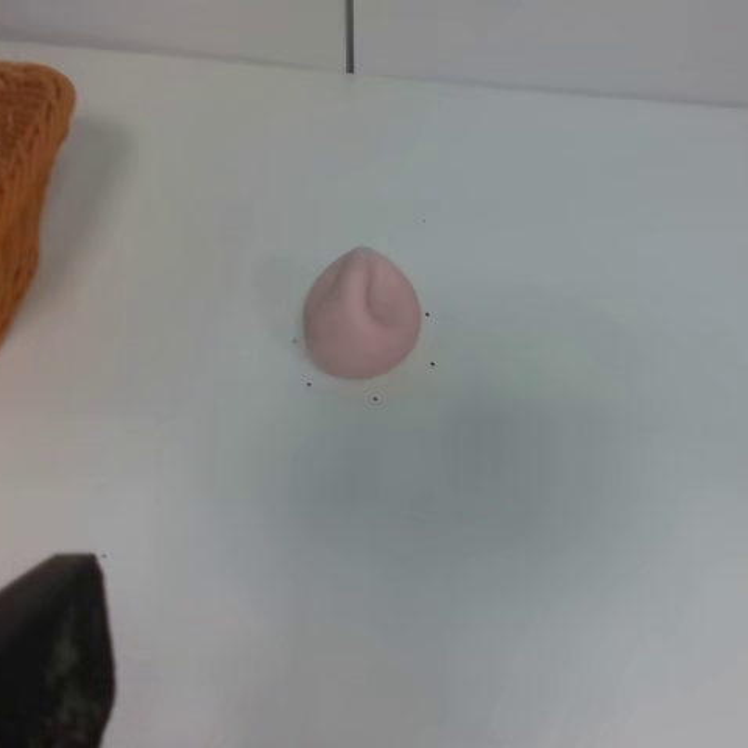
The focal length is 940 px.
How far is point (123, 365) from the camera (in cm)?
50.5
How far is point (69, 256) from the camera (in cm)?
56.2
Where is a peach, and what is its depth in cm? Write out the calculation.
Location: (362, 312)
Edge pixels: (315, 363), (404, 274)
Size in the image = √((404 − 315)² + (363 − 274)²) = 126 px
Physical size ≈ 6.7 cm
Distance from the camera = focal length × physical size / size in the image = 940 × 6.7 / 126 = 50.0 cm
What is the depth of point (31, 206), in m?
0.49
